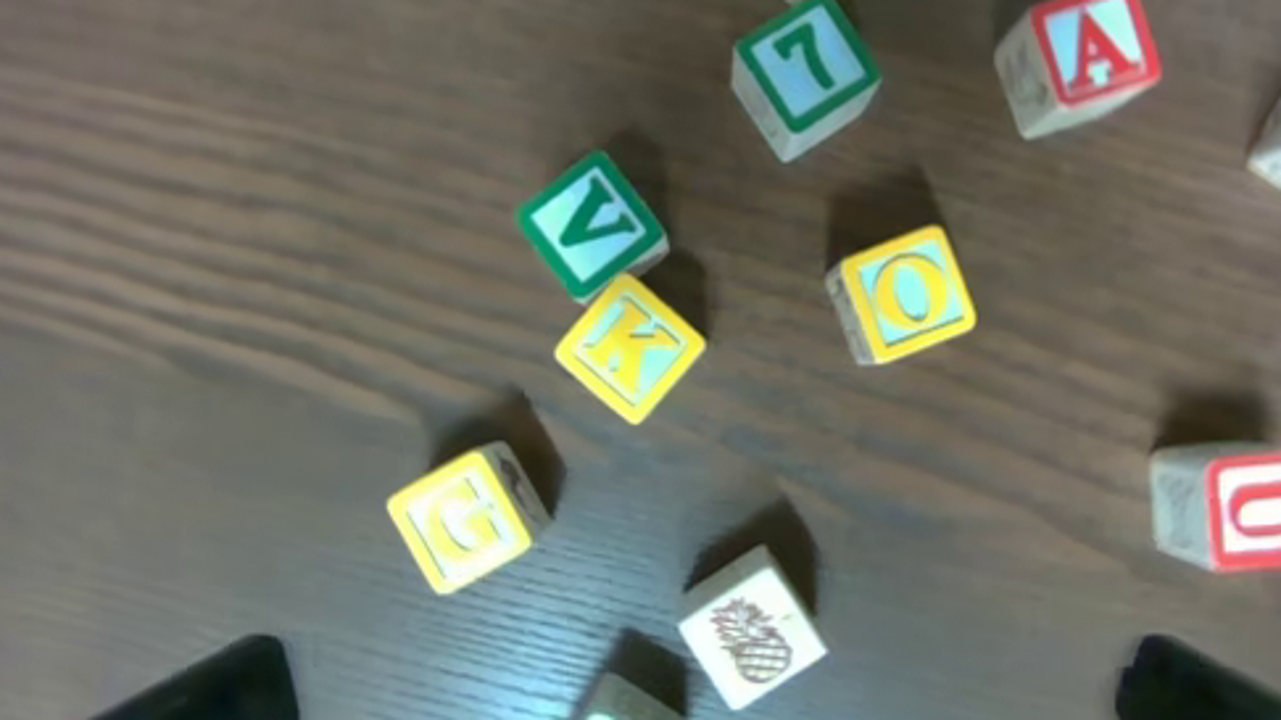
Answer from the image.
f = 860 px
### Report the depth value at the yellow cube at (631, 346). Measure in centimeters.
22.8 cm

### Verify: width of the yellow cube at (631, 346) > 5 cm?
No

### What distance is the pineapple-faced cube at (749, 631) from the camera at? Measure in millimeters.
229 mm

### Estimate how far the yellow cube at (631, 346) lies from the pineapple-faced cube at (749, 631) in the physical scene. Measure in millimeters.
82 mm

